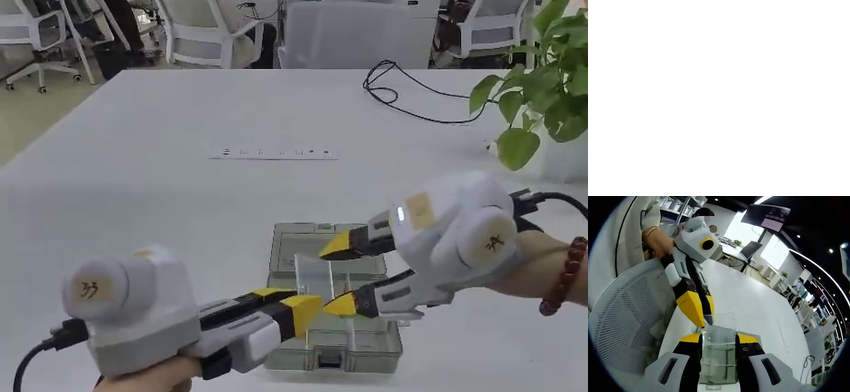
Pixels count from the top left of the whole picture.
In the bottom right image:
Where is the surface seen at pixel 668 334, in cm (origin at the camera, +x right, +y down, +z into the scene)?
(-13.9, 10.6, 19.2)

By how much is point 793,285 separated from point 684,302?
4.576 m

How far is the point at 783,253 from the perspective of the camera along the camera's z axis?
143.90 inches

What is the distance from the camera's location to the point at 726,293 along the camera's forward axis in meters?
0.437

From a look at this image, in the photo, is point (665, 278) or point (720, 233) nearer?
point (665, 278)

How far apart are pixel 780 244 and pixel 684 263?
5676 millimetres

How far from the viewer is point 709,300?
0.143 m

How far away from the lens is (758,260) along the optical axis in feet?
13.837

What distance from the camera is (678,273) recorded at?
0.103 m

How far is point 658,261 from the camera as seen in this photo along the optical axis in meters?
0.176

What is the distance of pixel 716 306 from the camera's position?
1.125 ft

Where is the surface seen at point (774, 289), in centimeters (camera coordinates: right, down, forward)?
(235.3, -28.5, 319.0)

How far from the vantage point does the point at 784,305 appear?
72.9 centimetres

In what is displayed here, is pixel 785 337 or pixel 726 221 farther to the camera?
pixel 726 221

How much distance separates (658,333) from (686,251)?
0.228 metres

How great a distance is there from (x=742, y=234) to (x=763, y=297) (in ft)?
14.356

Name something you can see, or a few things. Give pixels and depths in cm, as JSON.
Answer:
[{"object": "divider", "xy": [719, 357], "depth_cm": 20.0}]

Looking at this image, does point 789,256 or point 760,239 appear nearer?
point 760,239
